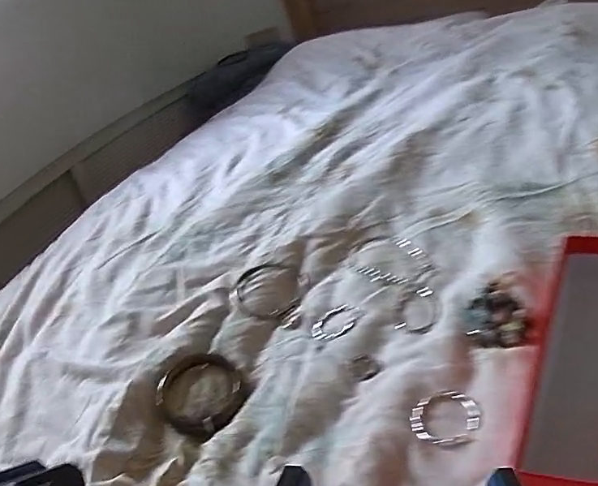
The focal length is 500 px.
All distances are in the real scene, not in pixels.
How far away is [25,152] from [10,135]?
8.6 cm

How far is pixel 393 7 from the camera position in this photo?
1777mm

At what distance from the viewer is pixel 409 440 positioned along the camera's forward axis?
28.3 cm

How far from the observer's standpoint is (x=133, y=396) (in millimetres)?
387

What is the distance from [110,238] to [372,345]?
22.71 inches

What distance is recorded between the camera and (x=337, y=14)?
189.3cm

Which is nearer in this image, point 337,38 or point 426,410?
point 426,410

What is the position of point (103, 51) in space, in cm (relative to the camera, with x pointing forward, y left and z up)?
(173.0, 76.7, 75.8)

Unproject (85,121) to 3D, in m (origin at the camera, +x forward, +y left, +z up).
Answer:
(1.695, 0.791, 0.473)

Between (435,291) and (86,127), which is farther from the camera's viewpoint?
(86,127)

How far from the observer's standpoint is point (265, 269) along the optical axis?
49.5 centimetres

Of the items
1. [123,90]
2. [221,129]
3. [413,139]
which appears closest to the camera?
[413,139]

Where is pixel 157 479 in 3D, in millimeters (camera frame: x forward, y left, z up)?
(325, 110, -164)

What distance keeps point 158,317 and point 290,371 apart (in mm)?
182

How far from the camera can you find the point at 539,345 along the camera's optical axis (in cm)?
26.3

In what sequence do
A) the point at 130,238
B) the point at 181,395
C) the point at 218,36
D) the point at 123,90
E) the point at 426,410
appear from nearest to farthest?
the point at 426,410 < the point at 181,395 < the point at 130,238 < the point at 123,90 < the point at 218,36

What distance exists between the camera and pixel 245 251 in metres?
0.556

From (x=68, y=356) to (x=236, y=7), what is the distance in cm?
199.5

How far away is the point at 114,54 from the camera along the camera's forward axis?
1.774 metres

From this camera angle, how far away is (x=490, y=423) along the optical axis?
273 millimetres

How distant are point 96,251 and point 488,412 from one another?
686 millimetres

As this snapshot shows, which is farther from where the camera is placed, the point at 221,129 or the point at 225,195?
the point at 221,129

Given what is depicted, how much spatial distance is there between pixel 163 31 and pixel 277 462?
2.056m
